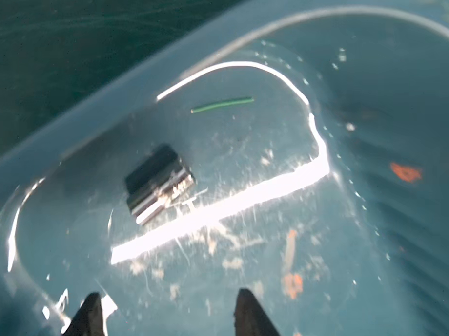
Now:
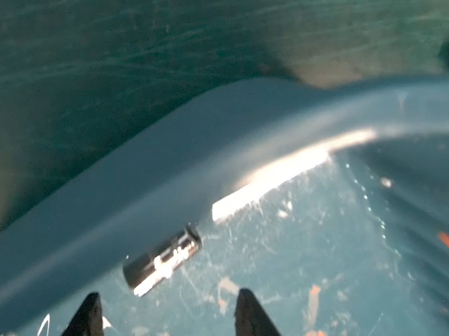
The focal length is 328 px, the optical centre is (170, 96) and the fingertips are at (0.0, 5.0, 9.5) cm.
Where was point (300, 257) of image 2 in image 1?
[280, 203]
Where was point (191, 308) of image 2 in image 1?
[184, 247]
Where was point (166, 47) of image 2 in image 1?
[170, 8]
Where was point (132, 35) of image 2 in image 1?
out of view
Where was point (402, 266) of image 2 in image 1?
[366, 213]
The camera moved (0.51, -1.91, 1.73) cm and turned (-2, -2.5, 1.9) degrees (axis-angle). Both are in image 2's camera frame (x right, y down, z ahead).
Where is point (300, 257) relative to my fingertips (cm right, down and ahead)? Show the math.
In image 1: (280, 203)
Lens distortion: small
Without the rotation = (280, 203) rotated by (2, 2.5, -1.9) degrees = (298, 188)
Shift in y = 188 - 257 = -69 px
Pixels from centre = 188 - 96 = 92 px
Depth = (focal length * move down - pixels from centre * move ahead) / shift = (328 * (-1.91) - 92 * 1.73) / (-69) = (-626.48 - 159.16) / (-69) = -785.64 / (-69) = 11.4 cm
Right of the camera: about 4.5 cm
Down from the camera: about 5.2 cm
Offset = (right, down, depth) - fingertips = (4.5, 5.2, 11.4) - (0.0, 5.0, 9.5) = (4.5, 0.2, 1.9) cm
Would closing now pinch that exact spot? no
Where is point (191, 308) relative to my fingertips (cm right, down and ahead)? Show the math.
In image 1: (184, 247)
Lens distortion: small
Without the rotation = (184, 247) rotated by (2, 2.5, -1.9) degrees = (203, 233)
Shift in y = 233 - 308 = -75 px
Pixels from centre = 233 - 96 = 137 px
Depth = (focal length * move down - pixels from centre * move ahead) / shift = (328 * (-1.91) - 137 * 1.73) / (-75) = (-626.48 - 237.01) / (-75) = -863.49 / (-75) = 11.5 cm
Right of the camera: about 0.7 cm
Down from the camera: about 7.0 cm
Offset = (right, down, depth) - fingertips = (0.7, 7.0, 11.5) - (0.0, 5.0, 9.5) = (0.7, 2.0, 2.0) cm
Would closing now pinch that exact spot? no
